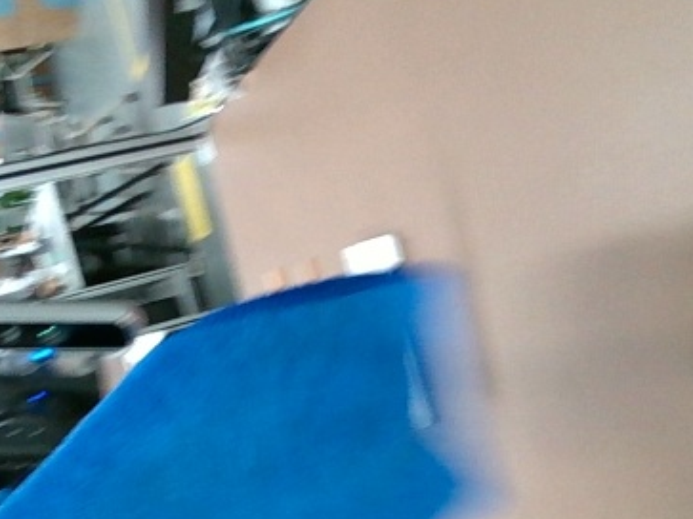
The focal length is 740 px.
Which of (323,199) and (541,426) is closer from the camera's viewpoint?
(541,426)

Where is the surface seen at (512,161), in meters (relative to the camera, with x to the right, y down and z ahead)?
(0.150, -0.088, 0.701)

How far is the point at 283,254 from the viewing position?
1.199 m

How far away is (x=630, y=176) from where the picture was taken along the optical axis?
59.1 centimetres

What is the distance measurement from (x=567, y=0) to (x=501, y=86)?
0.334 feet

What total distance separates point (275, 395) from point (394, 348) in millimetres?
53

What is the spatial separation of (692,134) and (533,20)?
0.176m

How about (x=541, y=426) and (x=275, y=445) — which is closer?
(x=275, y=445)

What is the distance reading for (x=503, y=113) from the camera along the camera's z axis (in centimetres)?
69.9

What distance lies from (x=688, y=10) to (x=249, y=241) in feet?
2.969

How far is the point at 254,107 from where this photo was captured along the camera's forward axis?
1182 mm

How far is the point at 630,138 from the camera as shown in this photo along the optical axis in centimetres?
58.3

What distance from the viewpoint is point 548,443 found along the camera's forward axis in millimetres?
730

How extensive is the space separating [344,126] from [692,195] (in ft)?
1.601

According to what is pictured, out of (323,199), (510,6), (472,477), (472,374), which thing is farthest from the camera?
(323,199)

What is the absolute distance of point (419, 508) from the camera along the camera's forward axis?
0.875ft

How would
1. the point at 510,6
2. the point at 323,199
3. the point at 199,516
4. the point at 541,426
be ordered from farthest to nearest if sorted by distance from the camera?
the point at 323,199
the point at 541,426
the point at 510,6
the point at 199,516

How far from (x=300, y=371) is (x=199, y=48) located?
1045mm

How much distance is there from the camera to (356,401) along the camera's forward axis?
267 millimetres

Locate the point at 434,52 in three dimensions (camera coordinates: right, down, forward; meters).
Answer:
(0.085, -0.205, 0.767)

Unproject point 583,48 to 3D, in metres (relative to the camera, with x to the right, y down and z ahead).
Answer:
(0.182, -0.163, 0.607)

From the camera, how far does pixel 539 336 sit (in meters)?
0.715

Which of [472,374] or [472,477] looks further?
[472,374]
